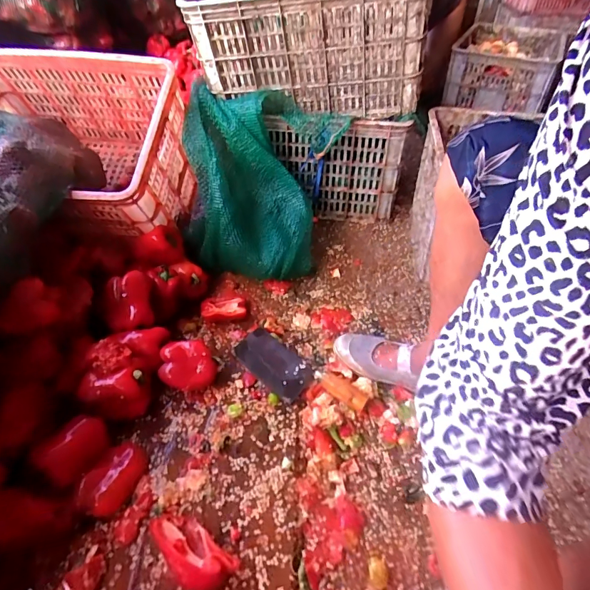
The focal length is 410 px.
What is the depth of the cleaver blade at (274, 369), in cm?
74.4
